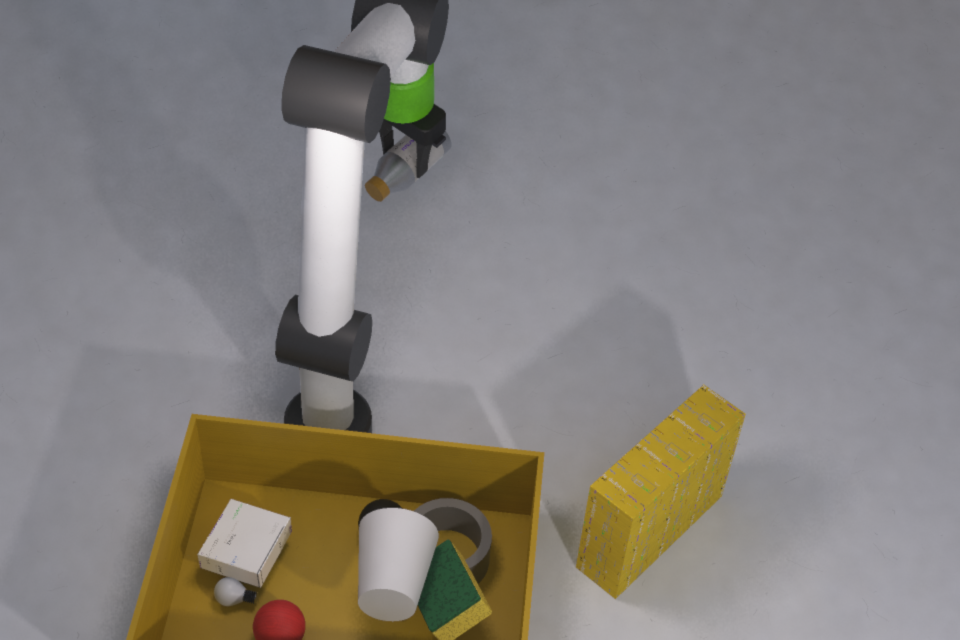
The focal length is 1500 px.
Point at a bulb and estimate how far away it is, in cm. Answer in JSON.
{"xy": [233, 592], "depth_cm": 164.8}
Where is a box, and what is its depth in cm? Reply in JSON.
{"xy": [658, 490], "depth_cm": 160.4}
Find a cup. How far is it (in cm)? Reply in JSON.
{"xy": [393, 562], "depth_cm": 155.2}
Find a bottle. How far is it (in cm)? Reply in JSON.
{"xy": [401, 167], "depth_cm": 184.5}
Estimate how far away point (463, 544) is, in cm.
173.6
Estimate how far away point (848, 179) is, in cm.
218.7
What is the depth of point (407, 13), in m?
1.62
